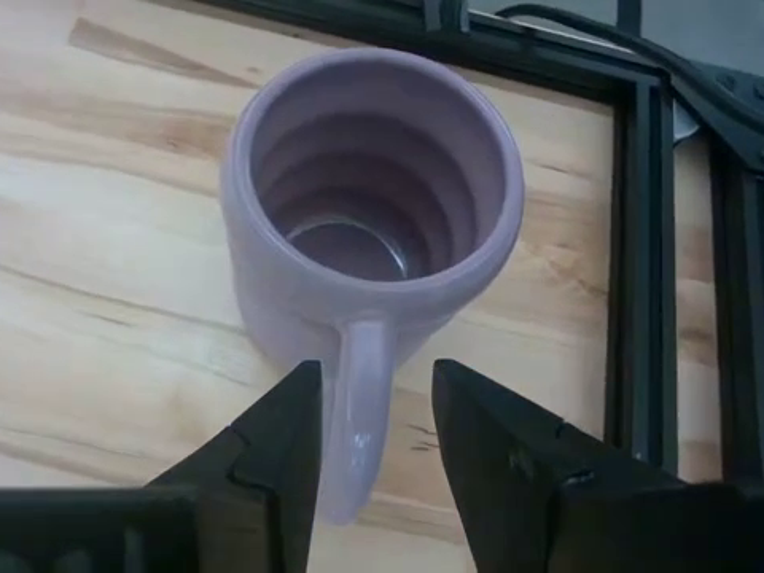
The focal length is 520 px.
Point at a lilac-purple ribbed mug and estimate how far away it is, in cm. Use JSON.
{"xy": [374, 183], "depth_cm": 20.3}
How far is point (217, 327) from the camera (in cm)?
22.8
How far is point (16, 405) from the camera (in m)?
0.21
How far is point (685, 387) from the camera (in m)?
0.24
